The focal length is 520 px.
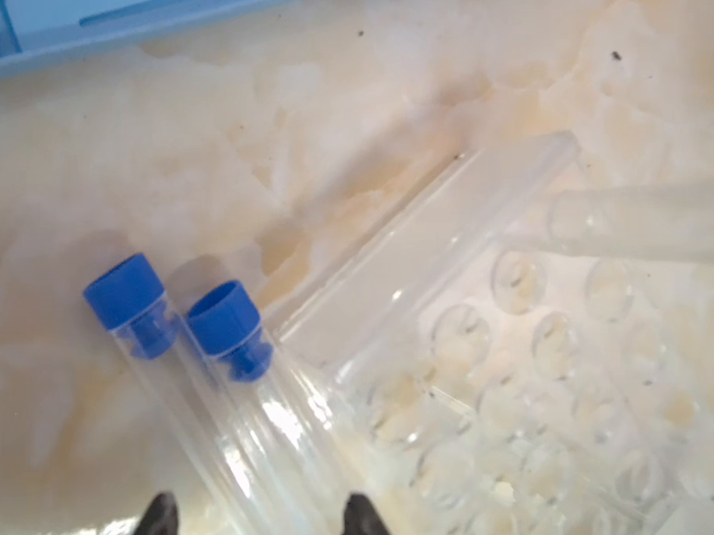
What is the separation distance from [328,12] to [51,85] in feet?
0.23

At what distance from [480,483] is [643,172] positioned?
0.11 metres

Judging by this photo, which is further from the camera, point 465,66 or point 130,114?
point 465,66

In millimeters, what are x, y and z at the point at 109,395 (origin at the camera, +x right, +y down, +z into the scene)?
(-59, 28, 117)

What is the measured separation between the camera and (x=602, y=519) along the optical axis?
18.7 cm

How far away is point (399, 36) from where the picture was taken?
144 millimetres

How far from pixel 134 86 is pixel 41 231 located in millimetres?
38

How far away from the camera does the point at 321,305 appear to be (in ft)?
0.45

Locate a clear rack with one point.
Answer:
(539, 446)

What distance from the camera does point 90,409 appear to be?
0.12 metres

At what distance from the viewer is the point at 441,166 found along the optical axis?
6.04 inches

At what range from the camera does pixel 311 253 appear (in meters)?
0.14

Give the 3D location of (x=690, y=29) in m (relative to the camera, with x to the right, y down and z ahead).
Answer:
(0.107, -0.074, 0.191)

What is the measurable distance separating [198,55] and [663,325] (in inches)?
6.61

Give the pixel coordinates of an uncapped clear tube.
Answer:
(702, 225)

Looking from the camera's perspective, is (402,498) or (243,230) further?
(402,498)

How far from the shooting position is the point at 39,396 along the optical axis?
4.33 inches

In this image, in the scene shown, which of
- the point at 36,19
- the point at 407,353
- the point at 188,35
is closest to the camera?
the point at 36,19

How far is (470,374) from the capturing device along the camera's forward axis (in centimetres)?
16.2
